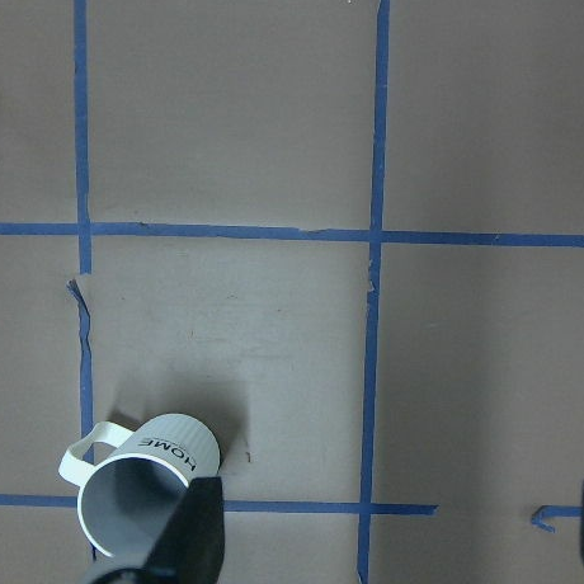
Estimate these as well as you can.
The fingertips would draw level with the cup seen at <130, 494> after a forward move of thirty centimetres.
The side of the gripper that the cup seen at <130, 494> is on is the left.
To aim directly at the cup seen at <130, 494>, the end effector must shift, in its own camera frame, down.
